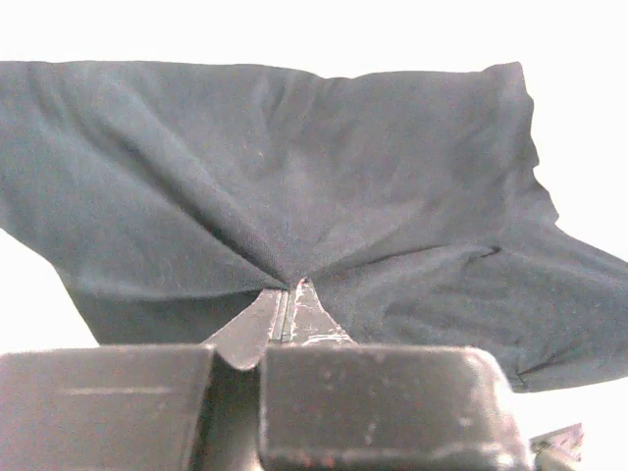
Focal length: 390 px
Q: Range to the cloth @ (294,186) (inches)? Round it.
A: 12 inches
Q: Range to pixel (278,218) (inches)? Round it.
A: 12 inches
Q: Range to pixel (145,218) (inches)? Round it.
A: 11 inches
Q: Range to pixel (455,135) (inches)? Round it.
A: 14 inches
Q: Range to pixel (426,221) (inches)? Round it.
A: 13 inches
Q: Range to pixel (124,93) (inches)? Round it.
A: 11 inches
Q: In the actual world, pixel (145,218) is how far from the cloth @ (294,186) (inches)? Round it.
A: 5 inches
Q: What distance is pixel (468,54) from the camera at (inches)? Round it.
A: 15 inches
